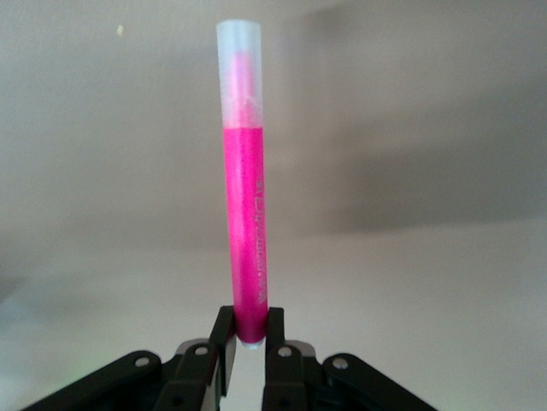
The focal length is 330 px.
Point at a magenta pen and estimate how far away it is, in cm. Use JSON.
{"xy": [246, 230], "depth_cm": 13.6}
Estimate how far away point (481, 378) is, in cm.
30.8
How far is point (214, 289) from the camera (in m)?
0.296
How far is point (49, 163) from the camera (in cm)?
24.2
